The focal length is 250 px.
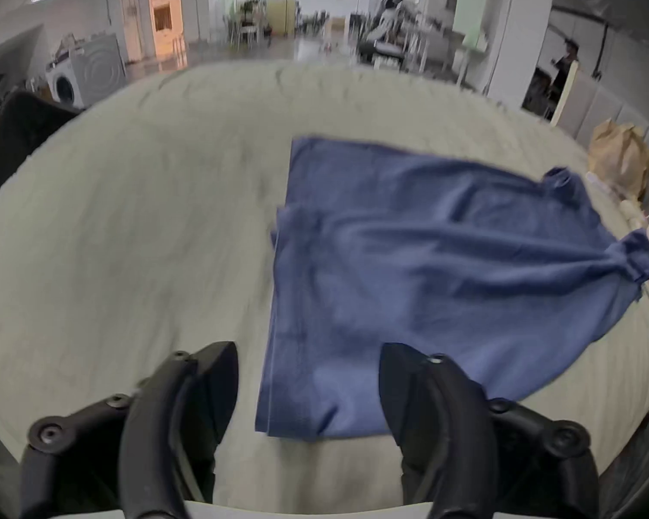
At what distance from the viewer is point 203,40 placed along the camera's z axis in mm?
3845

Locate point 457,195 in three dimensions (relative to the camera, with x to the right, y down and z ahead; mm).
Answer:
(158, -72, 256)

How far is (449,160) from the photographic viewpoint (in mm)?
294

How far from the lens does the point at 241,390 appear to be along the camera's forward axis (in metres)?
0.132

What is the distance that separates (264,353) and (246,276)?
0.194 feet

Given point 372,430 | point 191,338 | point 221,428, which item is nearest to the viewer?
point 221,428

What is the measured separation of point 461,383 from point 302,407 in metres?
0.094

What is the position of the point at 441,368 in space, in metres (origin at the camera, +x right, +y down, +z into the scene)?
(0.040, 0.038, 0.074)

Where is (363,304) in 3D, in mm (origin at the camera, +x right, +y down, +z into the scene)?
(27, 32, 169)

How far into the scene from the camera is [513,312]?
6.97 inches

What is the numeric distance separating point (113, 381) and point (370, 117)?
0.482 metres

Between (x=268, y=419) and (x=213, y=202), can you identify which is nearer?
(x=268, y=419)

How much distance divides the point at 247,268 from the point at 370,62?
13.001ft

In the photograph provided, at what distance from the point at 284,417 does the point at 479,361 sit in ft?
0.459

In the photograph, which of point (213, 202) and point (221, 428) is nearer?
point (221, 428)

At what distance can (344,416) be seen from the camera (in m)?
0.125

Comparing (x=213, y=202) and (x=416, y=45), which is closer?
(x=213, y=202)

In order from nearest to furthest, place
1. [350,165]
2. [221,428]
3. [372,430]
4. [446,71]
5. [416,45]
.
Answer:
[221,428] < [372,430] < [350,165] < [416,45] < [446,71]

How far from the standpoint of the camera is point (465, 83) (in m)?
2.882

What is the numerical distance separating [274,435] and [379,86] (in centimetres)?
71.1

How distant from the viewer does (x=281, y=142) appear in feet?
0.971

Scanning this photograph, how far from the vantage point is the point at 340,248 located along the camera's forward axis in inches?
7.75

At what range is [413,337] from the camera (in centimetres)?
15.8
